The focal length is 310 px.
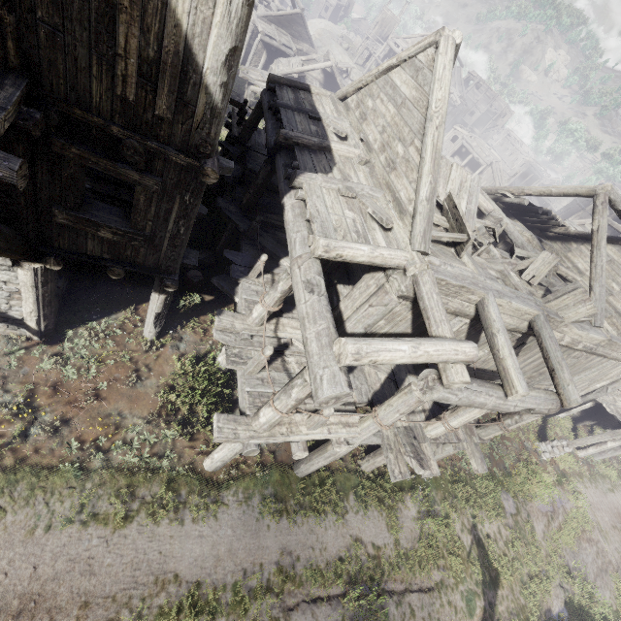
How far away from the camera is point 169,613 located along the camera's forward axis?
566 centimetres

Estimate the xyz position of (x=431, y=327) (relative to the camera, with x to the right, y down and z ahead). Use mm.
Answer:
(2305, 324, 5926)

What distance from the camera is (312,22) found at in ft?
177

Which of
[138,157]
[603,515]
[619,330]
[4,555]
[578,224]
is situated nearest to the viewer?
[138,157]

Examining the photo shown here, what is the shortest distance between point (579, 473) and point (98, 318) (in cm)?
2311

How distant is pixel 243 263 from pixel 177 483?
17.9 ft

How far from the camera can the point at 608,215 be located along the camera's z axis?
111 ft

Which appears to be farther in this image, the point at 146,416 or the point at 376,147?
the point at 376,147

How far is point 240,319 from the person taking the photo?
23.8 ft

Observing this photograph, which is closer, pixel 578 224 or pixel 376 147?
pixel 376 147

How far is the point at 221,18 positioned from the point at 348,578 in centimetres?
1078

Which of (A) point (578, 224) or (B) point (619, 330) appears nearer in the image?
(B) point (619, 330)

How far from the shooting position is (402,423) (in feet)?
25.4

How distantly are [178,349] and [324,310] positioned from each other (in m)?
5.34

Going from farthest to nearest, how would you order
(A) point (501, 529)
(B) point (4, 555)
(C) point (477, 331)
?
(A) point (501, 529), (C) point (477, 331), (B) point (4, 555)

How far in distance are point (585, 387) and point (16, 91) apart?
67.4 ft

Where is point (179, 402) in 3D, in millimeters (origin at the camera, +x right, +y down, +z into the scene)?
(-3136, 2203, 7461)

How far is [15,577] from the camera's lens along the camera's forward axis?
506 cm

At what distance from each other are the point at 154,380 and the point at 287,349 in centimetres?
355

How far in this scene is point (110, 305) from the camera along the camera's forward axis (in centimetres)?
845

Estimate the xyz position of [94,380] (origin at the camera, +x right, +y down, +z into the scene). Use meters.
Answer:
(-5.07, 1.65, 7.29)

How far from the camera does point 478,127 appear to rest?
62000 millimetres

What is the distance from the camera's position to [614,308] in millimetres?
14266
